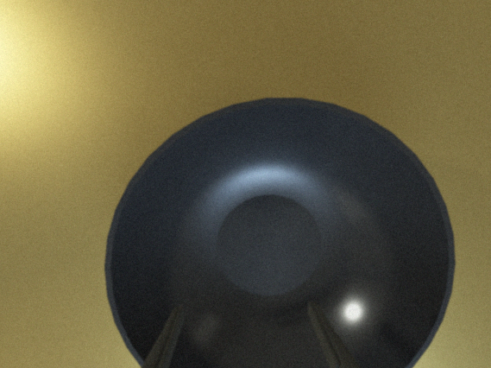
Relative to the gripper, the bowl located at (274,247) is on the right.
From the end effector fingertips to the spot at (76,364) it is 177 mm.
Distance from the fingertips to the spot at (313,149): 99 mm.
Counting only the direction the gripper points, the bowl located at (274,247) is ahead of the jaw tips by 91 mm.
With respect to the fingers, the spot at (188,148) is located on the left.
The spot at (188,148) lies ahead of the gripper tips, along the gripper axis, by 55 mm.
